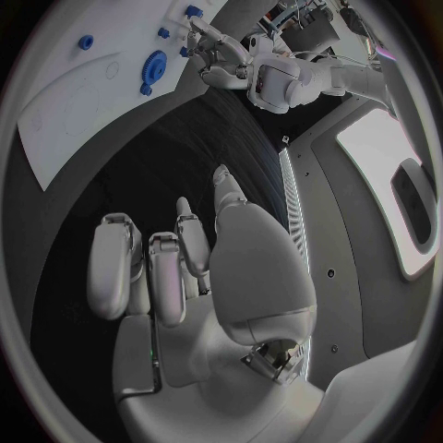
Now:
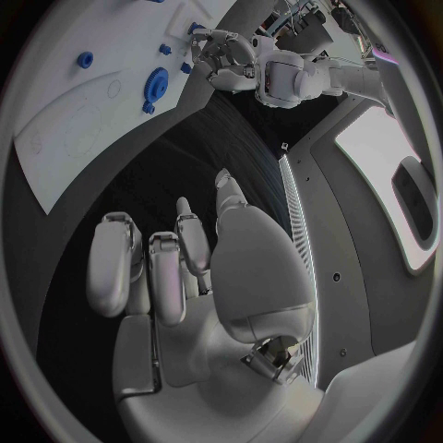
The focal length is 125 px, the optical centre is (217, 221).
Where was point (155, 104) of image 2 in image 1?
[152, 86]
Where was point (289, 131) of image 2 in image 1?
[290, 125]
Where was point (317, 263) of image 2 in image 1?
[313, 257]
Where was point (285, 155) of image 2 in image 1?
[286, 148]
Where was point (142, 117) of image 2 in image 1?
[140, 99]
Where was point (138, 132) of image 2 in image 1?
[136, 114]
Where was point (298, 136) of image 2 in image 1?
[300, 130]
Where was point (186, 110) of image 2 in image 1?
[186, 94]
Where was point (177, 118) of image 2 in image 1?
[176, 103]
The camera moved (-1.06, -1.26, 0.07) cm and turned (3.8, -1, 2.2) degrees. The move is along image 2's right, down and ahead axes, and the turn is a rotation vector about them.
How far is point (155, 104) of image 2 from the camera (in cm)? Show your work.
In image 1: (152, 86)
Lens distortion: too large to triangulate
Depth ≈ 21.8 cm
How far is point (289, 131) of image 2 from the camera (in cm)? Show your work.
In image 1: (290, 125)
Lens distortion: too large to triangulate
Depth ≈ 238.7 cm
